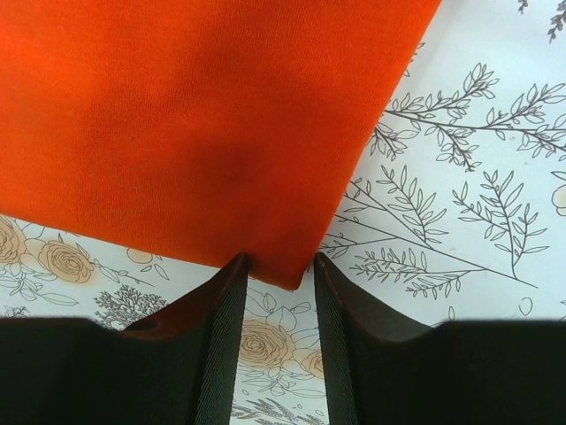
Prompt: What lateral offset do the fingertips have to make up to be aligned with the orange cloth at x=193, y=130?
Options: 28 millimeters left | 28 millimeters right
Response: 28 millimeters left

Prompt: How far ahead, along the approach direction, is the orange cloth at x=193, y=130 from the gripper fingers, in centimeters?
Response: 1.2 centimeters

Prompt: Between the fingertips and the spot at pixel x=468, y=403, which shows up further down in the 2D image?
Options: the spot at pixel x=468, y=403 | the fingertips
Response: the spot at pixel x=468, y=403

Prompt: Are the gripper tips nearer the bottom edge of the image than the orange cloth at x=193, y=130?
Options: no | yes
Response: yes

